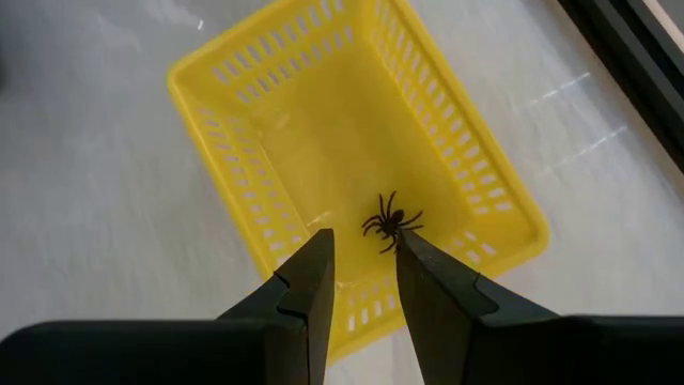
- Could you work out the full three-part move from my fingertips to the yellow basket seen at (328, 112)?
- 0.7 inches to the left, 1.0 inches up and 4.5 inches forward from the fingertips.
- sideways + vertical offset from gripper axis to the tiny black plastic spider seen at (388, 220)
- In the tool frame, pointing the fingers straight at the tiny black plastic spider seen at (388, 220) calls for a shift of 0.6 inches to the right and 1.2 inches down.
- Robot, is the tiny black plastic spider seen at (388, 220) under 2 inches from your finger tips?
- no
